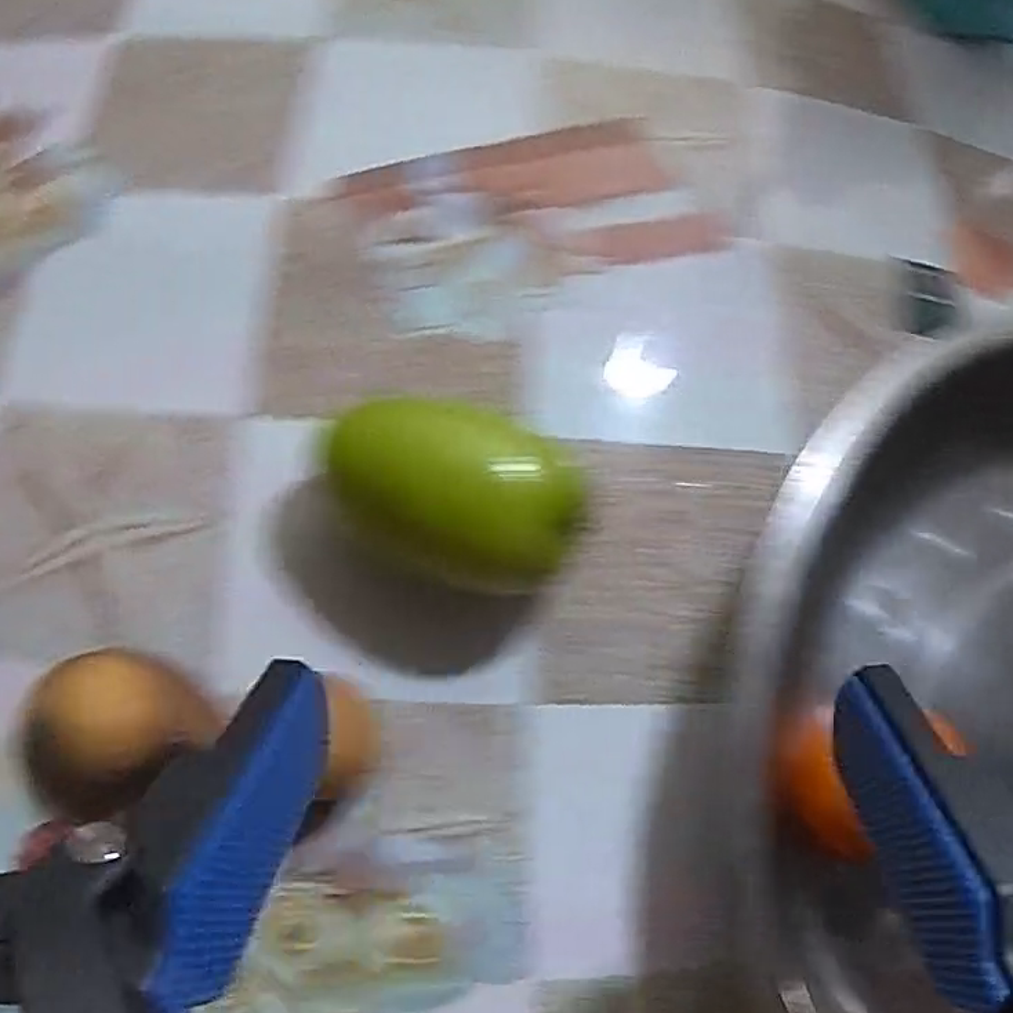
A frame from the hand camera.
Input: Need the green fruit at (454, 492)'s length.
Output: In real life, the green fruit at (454, 492) is about 5.2 centimetres long.
